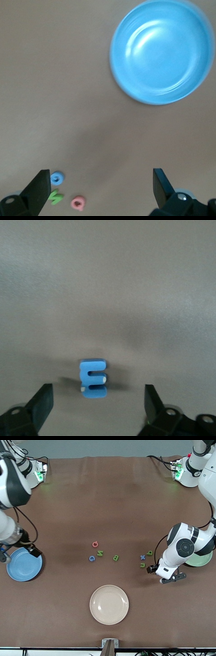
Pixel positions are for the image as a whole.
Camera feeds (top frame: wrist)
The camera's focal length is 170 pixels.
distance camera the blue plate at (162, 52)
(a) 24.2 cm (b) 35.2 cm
b
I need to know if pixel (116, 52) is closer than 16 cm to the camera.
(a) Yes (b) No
b
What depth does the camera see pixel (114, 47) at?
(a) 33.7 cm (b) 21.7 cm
a
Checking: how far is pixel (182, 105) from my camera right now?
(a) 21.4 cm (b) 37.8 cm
b
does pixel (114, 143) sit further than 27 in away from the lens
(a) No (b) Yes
a
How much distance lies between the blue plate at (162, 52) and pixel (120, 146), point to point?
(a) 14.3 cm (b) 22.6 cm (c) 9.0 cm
b
